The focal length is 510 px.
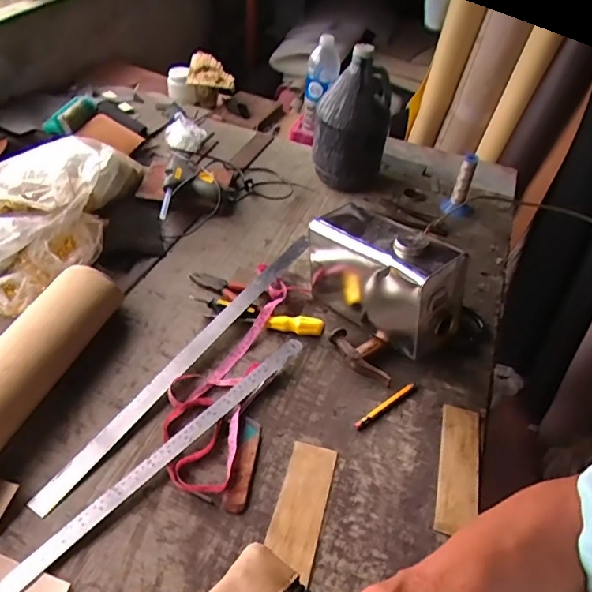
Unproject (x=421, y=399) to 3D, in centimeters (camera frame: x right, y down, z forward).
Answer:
(19.2, 15.9, 78.3)

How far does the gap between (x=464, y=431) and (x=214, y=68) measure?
3.999 ft

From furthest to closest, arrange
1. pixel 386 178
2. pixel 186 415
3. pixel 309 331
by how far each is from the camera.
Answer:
1. pixel 386 178
2. pixel 309 331
3. pixel 186 415

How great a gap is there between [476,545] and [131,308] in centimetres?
70.3

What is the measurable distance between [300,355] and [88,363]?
32.6 cm

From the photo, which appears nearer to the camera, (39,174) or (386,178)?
(39,174)

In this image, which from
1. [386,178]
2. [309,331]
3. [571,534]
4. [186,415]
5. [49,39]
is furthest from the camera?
[49,39]

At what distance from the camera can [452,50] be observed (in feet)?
4.855

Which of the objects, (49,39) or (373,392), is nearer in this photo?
(373,392)

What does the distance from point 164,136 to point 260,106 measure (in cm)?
30.5

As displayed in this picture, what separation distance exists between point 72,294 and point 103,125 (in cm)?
63.1

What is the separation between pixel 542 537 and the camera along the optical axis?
0.329 meters

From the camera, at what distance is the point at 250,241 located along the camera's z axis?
1.036m

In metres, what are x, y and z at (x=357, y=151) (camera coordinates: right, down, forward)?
(0.134, -0.316, 1.119)

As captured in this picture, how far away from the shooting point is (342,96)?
102.9 centimetres

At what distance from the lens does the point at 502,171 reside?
1.411 meters

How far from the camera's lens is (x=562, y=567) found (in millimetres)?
319

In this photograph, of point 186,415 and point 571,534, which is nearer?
point 571,534

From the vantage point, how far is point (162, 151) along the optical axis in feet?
4.005

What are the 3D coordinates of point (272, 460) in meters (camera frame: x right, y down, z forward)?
(-0.032, 0.225, 0.697)

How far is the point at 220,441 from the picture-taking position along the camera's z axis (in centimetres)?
70.6

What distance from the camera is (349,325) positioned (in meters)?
0.875

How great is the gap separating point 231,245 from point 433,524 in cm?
61.8
